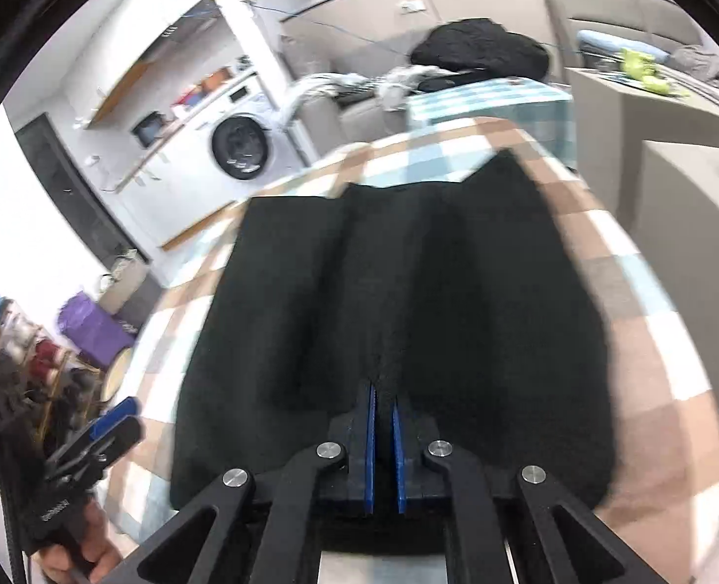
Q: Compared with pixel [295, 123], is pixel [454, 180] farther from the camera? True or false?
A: False
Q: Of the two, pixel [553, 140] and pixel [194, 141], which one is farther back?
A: Pixel [194, 141]
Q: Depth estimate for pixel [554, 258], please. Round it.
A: 20 cm
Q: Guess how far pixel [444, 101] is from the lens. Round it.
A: 105 cm
